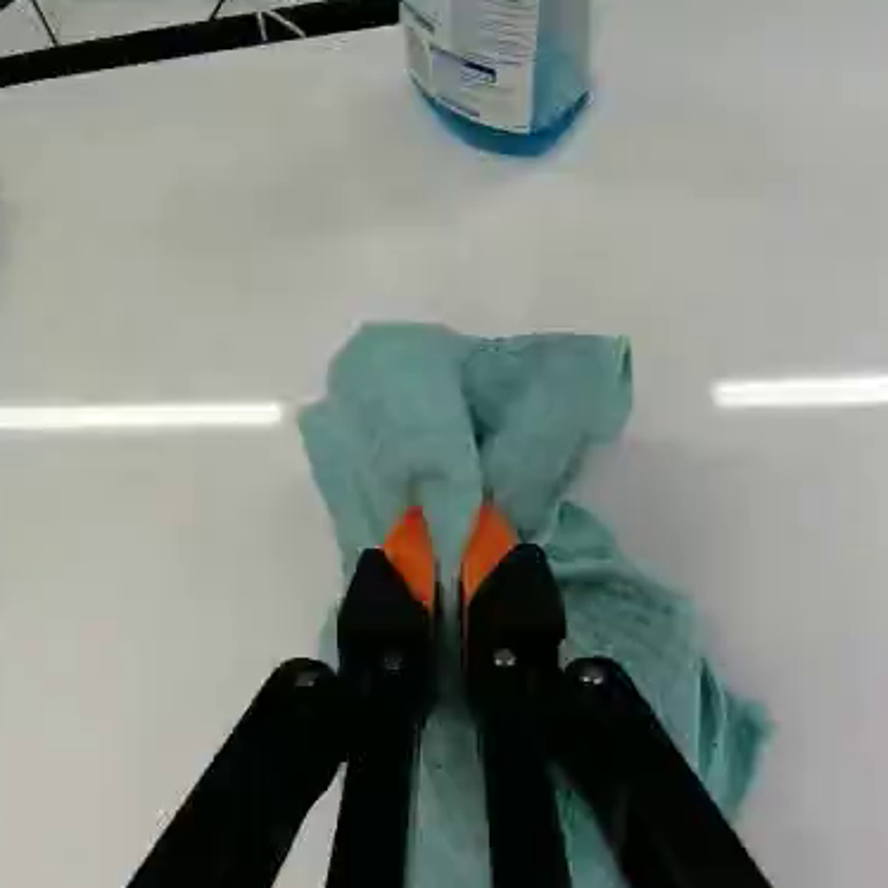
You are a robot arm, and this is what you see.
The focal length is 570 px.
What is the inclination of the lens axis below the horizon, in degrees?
70
